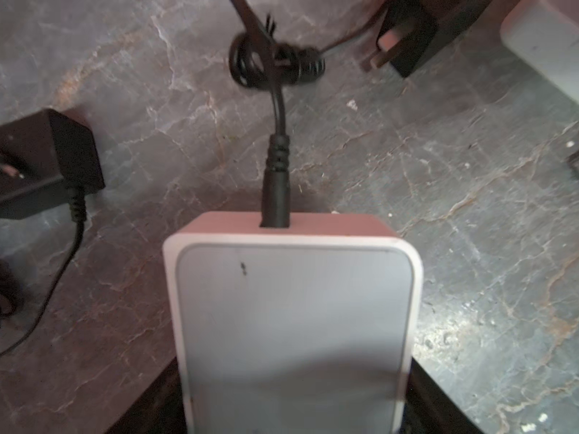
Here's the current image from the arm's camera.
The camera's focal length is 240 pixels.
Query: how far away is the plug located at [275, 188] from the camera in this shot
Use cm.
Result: 6.7
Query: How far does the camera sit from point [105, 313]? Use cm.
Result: 12.8
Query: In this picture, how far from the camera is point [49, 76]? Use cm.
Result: 14.3
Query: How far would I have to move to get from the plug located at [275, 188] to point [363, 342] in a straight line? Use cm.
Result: 4.5
